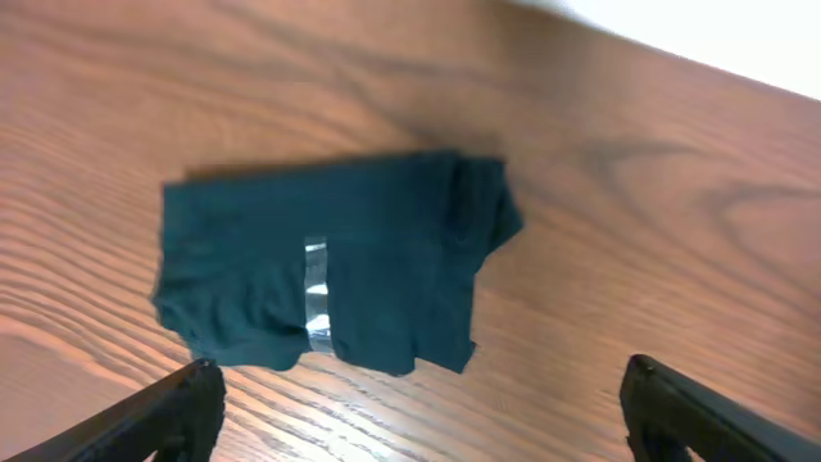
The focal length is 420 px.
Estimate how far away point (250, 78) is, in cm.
30.7
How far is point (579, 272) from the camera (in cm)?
27.9
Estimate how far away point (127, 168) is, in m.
0.298
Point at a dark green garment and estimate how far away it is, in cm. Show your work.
Pixel: (412, 213)
Edges: (161, 274), (482, 259)
Span in pixels = √((482 − 161)² + (274 − 259)²) = 321 px
True span ≈ 20.4 cm
Depth = focal length × true span ÷ span in pixels = 420 × 20.4 ÷ 321 = 26.7 cm
